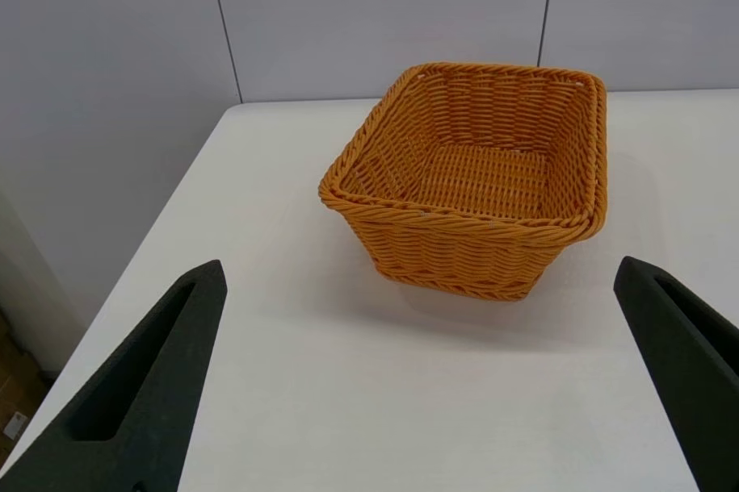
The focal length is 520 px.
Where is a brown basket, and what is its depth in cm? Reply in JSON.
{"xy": [463, 184], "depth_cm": 51.8}
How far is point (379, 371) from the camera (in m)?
0.351
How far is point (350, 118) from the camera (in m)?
0.652
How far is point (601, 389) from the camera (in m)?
0.334
